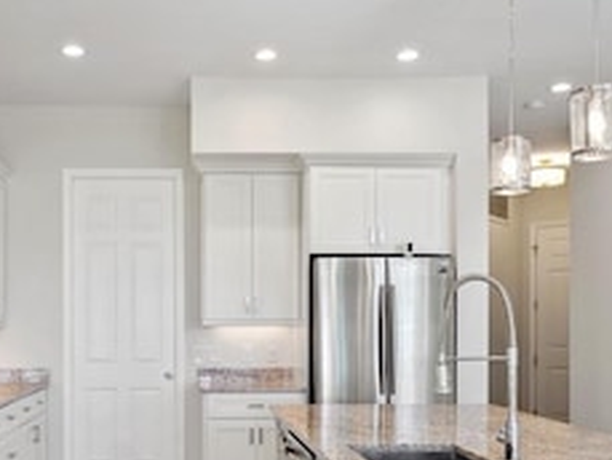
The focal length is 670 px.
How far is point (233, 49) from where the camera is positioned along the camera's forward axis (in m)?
4.08

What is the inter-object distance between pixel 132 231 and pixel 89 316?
2.39 ft

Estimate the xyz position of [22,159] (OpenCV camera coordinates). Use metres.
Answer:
(-2.19, -0.52, 4.89)

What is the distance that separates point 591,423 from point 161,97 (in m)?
4.22

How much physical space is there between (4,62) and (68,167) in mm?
1039

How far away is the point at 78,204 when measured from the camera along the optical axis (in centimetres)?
490

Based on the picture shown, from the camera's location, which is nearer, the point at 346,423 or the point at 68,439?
the point at 346,423

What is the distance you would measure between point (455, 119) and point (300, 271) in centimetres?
145

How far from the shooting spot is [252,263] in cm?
484

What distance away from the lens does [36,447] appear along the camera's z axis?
14.0 ft

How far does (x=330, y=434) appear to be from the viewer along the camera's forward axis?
2470mm

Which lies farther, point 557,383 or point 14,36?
point 557,383

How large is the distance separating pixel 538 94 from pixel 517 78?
19.1 inches

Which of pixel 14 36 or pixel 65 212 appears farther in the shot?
pixel 65 212

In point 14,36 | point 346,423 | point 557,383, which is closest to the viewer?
point 346,423

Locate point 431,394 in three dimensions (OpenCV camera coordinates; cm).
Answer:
(79, 112, 451)

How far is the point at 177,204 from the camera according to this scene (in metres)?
5.04

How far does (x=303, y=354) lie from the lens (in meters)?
4.64

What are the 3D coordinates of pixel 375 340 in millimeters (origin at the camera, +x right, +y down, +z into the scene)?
(408, 754, 4429)

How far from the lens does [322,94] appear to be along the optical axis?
15.4ft

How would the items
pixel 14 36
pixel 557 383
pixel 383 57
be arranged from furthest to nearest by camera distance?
pixel 557 383, pixel 383 57, pixel 14 36

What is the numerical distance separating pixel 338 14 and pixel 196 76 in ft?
3.85

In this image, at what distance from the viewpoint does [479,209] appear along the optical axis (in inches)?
189
